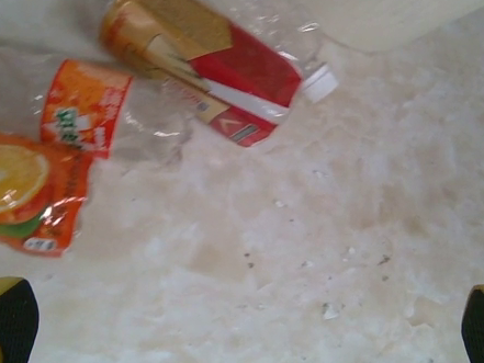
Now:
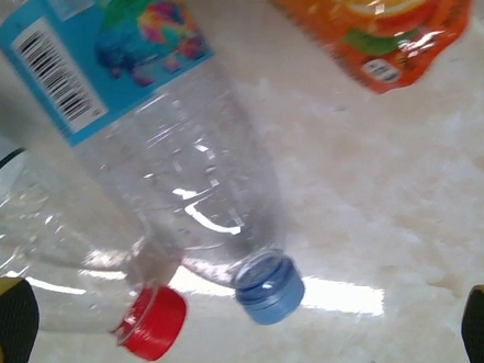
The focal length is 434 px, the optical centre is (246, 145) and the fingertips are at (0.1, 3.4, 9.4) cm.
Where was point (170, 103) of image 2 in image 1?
out of view
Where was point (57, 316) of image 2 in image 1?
out of view
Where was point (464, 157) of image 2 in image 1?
[176, 268]
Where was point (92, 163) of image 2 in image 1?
out of view
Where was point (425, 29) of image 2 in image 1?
[52, 204]
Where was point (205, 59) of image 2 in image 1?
out of view
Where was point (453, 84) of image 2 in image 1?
[141, 217]
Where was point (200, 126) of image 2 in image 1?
out of view
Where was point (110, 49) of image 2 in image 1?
out of view
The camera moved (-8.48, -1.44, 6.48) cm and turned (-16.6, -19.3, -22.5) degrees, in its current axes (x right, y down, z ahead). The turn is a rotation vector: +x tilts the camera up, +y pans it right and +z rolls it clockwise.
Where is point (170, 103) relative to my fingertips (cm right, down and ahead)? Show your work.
In image 1: out of view, so can't triangulate
Depth by eye ≈ 15.2 cm
Right of the camera = (x − centre x) × depth ÷ focal length = (170 − 246) × 15.2 ÷ 434 = -2.7 cm
Down from the camera = (y − centre y) × depth ÷ focal length = (103 − 145) × 15.2 ÷ 434 = -1.5 cm
From the fingertips = (right, down, depth) − fingertips = (-2.7, -1.5, 15.2) − (0.1, 3.4, 9.4) = (-2.8, -4.9, 5.8) cm
If I closed now, would that point be between the fingertips? no
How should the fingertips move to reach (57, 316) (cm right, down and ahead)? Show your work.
In image 1: out of view, so can't triangulate
Depth by eye ≈ 20.1 cm
Right of the camera = (x − centre x) × depth ÷ focal length = (57 − 246) × 20.1 ÷ 434 = -8.8 cm
Down from the camera = (y − centre y) × depth ÷ focal length = (316 − 145) × 20.1 ÷ 434 = 7.9 cm
From the fingertips = (right, down, depth) − fingertips = (-8.8, 7.9, 20.1) − (0.1, 3.4, 9.4) = (-8.9, 4.5, 10.7) cm
If I closed now, would that point be between the fingertips? no
